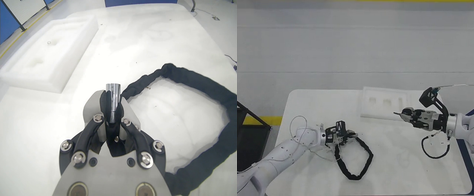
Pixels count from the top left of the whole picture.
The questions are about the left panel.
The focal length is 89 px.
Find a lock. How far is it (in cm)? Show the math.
Position in the image: (113, 94)
Edge pixels: (113, 83), (113, 122)
Span in the image = 122 - 83 = 39 px
Actual span ~ 5.0 cm
Depth = focal length * actual span / span in the image = 89 * 5.0 / 39 = 11.4 cm
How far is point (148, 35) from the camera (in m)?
0.267
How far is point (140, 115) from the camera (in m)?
0.153
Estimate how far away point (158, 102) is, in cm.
16.1
